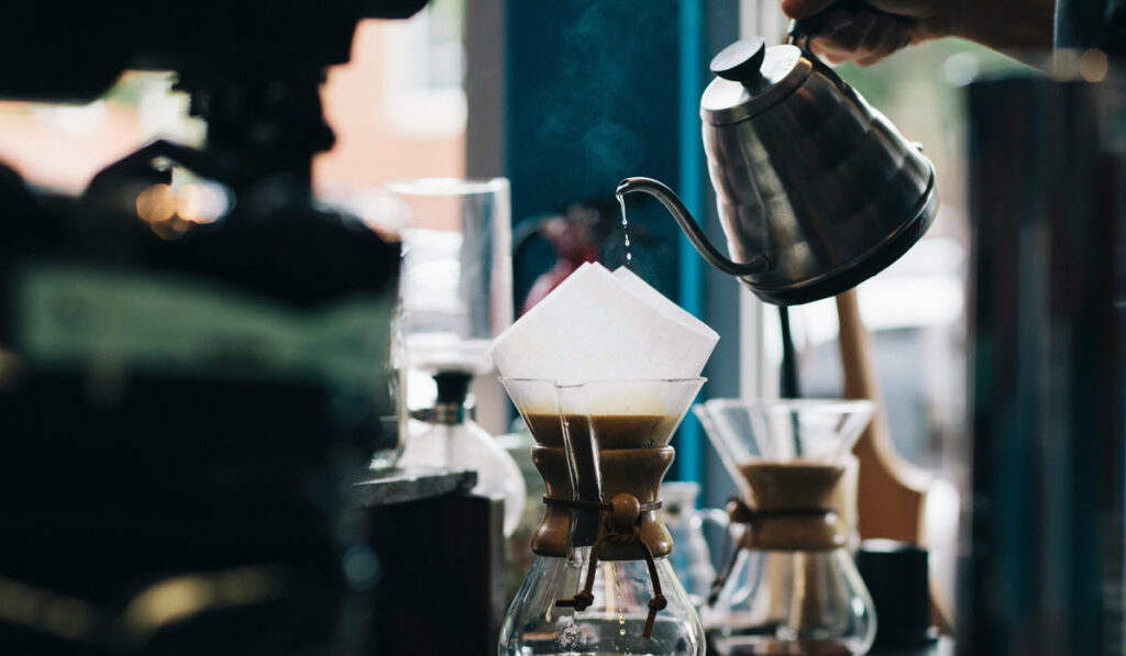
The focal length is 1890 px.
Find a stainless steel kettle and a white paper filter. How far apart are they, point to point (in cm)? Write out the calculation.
Stainless steel kettle: at (802, 177), depth ≈ 134.2 cm
White paper filter: at (605, 333), depth ≈ 122.1 cm
Difference in the image plane ≈ 18.1 cm
Depth difference = 134.2 - 122.1 = 12.1 cm
Straight-line distance = √(difference in the image plane² + depth difference²) = √(18.1² + 12.1²) = 21.8 cm
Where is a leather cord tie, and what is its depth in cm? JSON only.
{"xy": [616, 534], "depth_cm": 119.6}
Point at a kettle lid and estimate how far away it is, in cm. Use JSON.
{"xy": [751, 80], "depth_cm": 135.4}
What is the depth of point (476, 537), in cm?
137.5
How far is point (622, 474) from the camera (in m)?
1.210
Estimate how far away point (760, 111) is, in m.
1.339
